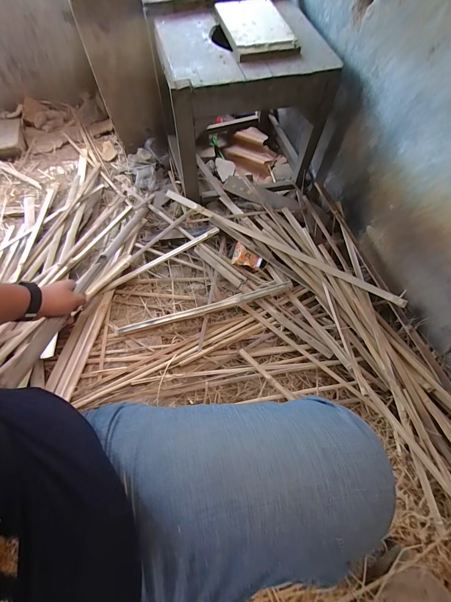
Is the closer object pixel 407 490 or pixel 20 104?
pixel 407 490

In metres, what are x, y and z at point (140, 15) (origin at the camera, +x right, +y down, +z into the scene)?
(-0.236, -0.795, 0.762)

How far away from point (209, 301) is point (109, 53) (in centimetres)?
89.2

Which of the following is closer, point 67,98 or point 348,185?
point 348,185

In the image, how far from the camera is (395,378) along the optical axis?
673 millimetres

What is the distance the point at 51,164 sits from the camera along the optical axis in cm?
110.2

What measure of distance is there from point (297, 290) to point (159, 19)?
848 millimetres

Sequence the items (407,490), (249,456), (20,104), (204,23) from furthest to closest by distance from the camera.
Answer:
(20,104) > (204,23) > (407,490) > (249,456)

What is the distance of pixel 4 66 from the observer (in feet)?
3.170

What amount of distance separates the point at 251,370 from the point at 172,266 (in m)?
0.420

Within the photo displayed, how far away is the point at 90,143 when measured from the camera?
114.0cm

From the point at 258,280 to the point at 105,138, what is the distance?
2.968 ft

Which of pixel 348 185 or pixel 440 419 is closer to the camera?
pixel 440 419

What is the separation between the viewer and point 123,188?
3.311ft

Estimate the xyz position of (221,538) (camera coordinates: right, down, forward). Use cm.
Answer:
(-0.4, 22.1, 27.1)

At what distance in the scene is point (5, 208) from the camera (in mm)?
979

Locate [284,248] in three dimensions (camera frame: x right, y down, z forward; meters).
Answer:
(0.177, -0.158, 0.842)

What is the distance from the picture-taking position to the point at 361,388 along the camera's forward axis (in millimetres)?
659

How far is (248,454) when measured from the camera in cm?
28.6

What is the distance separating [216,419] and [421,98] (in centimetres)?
70.4

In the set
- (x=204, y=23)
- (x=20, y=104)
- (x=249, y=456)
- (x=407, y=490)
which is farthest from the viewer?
(x=20, y=104)

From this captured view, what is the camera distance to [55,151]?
112.0 centimetres

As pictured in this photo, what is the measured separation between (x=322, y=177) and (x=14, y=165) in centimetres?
118.0
